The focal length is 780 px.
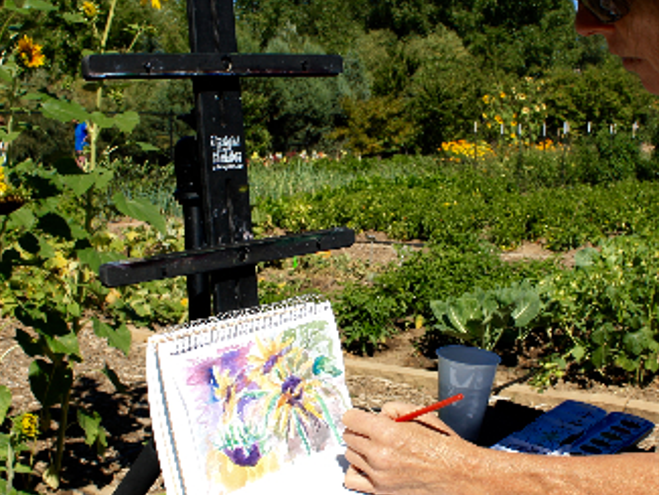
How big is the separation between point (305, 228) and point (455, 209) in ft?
5.99

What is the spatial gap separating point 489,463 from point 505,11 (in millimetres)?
51057

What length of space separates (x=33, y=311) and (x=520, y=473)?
1638 millimetres

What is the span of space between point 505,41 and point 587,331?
4307 centimetres

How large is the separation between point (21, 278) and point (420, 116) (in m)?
18.3

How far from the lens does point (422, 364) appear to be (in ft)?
15.2

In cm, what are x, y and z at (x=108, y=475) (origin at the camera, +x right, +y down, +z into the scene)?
(-91, 95, 332)

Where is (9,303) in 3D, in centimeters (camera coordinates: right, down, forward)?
(-111, 19, 281)

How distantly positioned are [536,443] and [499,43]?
45333 millimetres

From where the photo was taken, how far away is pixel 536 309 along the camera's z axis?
444cm

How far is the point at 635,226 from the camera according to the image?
8.66 m

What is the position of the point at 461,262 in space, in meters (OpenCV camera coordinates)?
(0.93, 0.11, 5.38)

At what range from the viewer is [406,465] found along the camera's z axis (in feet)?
4.11

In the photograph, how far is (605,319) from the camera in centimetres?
428

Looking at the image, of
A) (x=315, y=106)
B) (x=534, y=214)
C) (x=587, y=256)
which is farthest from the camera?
(x=315, y=106)

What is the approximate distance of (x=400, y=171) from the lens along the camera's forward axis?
1428cm

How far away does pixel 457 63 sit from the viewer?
2871 centimetres

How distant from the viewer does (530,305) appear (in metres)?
4.45

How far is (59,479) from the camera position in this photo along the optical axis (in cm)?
320

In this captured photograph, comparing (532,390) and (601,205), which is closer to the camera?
(532,390)

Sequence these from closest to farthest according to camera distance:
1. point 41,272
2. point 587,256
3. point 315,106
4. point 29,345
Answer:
point 29,345, point 41,272, point 587,256, point 315,106

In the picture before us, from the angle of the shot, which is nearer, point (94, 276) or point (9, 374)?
point (94, 276)

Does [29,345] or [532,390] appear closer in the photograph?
[29,345]
